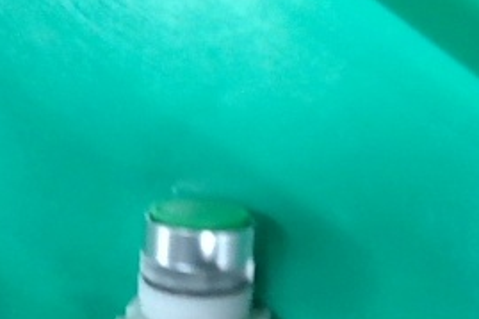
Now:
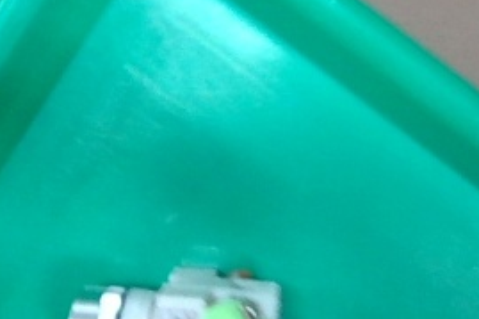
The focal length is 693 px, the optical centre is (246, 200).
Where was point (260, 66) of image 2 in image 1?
out of view
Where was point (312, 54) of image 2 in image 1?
out of view
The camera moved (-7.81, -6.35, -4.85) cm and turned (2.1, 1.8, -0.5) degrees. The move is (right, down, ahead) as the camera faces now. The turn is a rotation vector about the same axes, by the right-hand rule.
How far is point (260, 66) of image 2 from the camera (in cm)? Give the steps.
Match in image 1: out of view, so can't triangulate
Depth by eye: about 20.9 cm
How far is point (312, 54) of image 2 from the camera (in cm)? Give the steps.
Match in image 1: out of view, so can't triangulate
Depth by eye: about 20.5 cm
